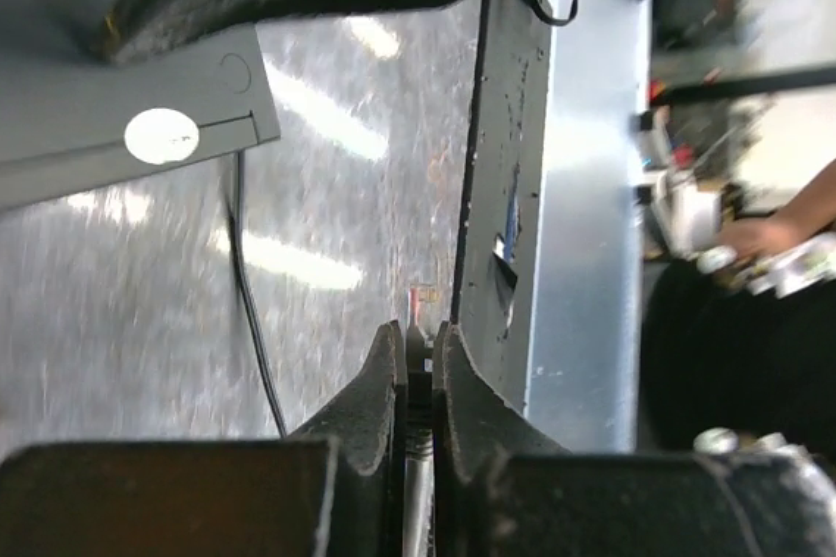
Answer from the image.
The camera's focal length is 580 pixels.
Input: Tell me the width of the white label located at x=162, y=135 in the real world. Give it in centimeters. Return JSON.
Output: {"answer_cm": 1.4}
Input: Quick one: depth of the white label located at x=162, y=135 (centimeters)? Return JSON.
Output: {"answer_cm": 14.9}
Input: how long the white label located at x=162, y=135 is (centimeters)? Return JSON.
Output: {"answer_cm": 2.0}
